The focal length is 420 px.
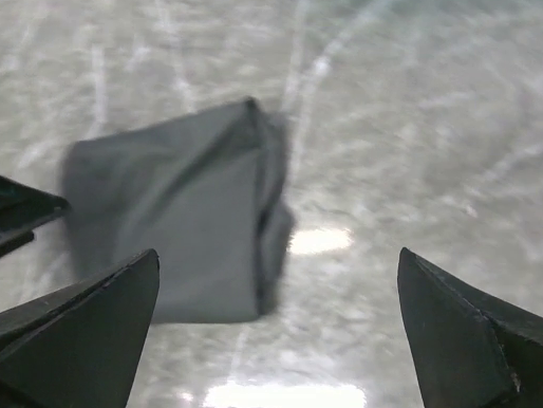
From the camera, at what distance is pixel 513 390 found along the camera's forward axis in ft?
0.225

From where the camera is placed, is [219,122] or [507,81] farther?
[219,122]

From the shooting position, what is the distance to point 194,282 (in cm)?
36.8

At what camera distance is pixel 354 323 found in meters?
0.333

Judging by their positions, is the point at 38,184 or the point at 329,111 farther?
the point at 38,184

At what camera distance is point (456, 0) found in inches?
13.49

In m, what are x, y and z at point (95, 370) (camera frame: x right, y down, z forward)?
(-0.044, 0.042, 0.104)

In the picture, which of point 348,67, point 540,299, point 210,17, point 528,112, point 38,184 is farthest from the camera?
point 38,184

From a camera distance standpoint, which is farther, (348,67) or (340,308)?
(348,67)

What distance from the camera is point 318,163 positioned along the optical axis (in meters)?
0.369

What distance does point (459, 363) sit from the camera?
92mm

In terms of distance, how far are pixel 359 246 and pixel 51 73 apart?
1.455 feet

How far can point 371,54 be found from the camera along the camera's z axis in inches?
14.37

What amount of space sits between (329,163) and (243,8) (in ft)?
0.634

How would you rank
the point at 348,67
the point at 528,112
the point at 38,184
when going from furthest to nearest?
the point at 38,184 → the point at 348,67 → the point at 528,112

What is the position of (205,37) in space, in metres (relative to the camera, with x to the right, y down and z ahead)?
(-0.069, -0.175, 0.442)

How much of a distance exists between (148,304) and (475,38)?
32.9 cm

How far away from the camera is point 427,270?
0.118 meters

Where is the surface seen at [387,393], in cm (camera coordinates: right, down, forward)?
(9.0, 14.7, 31.5)

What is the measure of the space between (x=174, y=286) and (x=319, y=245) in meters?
0.135

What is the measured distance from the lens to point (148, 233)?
40.8cm

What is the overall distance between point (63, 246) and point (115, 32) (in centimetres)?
25.6

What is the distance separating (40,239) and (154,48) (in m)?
0.256
